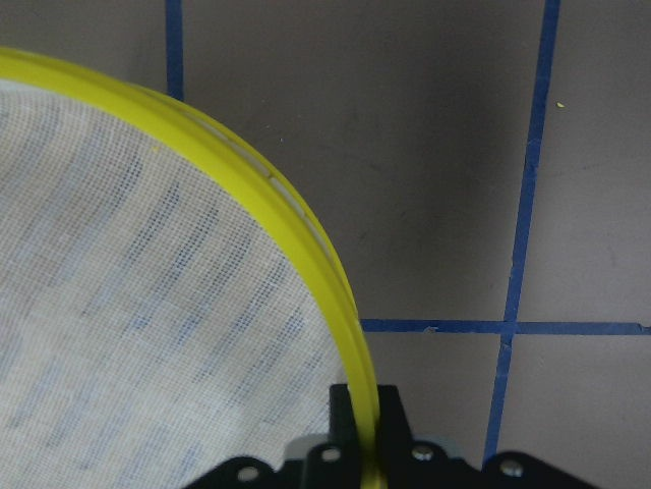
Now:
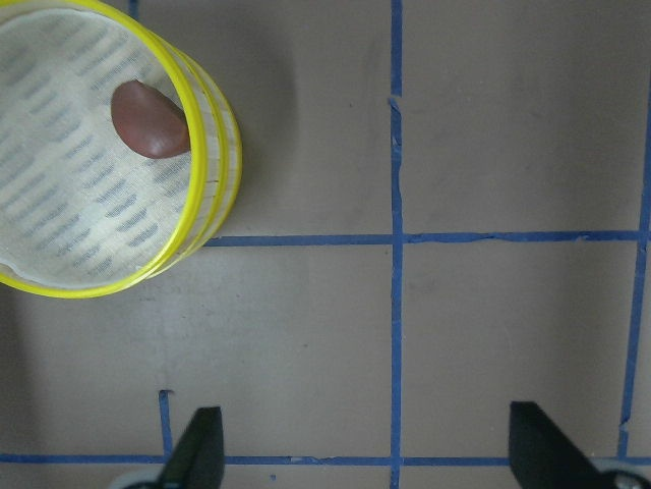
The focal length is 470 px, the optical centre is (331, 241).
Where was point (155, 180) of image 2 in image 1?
out of view
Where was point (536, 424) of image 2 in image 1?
on the gripper
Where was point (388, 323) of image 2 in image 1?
hidden
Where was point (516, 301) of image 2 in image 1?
hidden
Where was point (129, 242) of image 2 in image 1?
out of view
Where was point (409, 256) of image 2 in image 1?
hidden
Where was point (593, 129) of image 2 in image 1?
[451, 191]
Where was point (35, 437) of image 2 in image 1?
out of view
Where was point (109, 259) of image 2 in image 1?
out of view
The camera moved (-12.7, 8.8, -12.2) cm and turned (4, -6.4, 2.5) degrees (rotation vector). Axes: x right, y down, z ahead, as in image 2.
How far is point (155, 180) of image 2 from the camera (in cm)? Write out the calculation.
Same point in image 1: out of view, so can't triangulate
Depth by eye ≈ 37.5 cm
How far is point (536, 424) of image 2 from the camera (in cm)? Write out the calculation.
Same point in image 1: it moves with the camera, so can't triangulate
Depth by eye ≈ 12.9 cm
